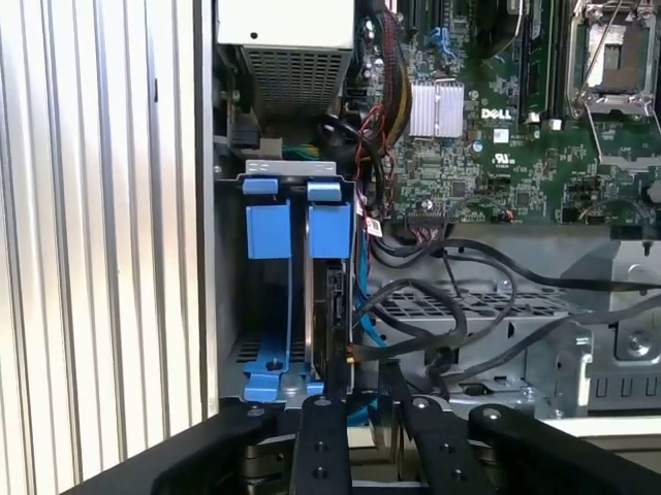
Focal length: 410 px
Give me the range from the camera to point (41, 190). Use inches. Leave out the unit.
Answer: 13
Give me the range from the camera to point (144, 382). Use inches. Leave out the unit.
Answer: 14
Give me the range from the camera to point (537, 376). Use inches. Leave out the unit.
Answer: 11
